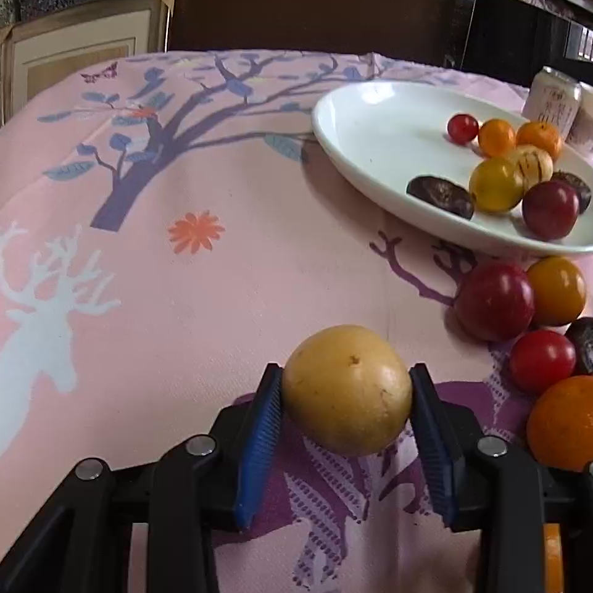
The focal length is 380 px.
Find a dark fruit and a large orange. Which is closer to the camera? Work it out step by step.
Dark fruit: pixel (448, 196), depth ≈ 20.6 cm
Large orange: pixel (582, 419), depth ≈ 11.2 cm
Comparison: 11.2 < 20.6
Closer to the camera: large orange
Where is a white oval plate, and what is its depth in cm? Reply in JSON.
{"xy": [382, 132], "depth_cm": 30.6}
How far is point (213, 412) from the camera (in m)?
0.134
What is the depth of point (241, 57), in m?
0.434
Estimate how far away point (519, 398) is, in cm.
15.5
